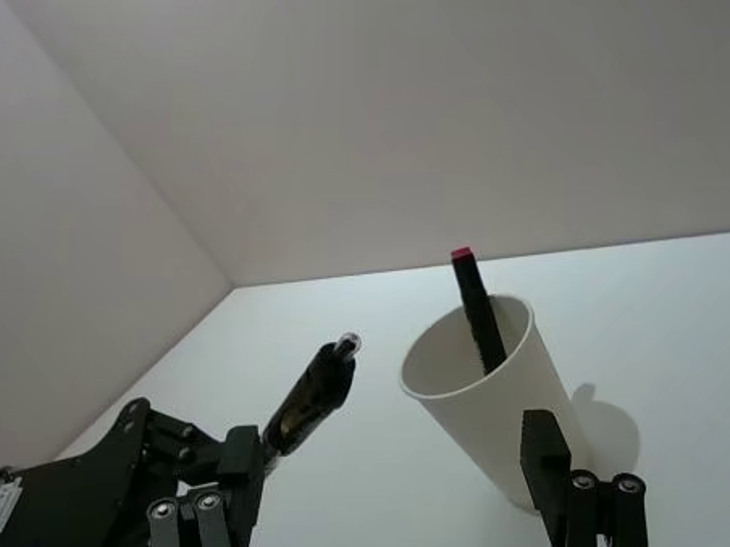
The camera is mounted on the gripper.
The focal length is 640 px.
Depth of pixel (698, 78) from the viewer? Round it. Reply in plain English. The picture puts pixel (698, 78) at a depth of 43 cm.
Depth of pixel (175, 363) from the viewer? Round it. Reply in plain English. The picture puts pixel (175, 363) at a depth of 90 cm.
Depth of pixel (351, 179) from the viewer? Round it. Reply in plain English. The picture puts pixel (351, 179) at a depth of 70 cm.
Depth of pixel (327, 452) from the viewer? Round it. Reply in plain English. The picture puts pixel (327, 452) at a depth of 59 cm.
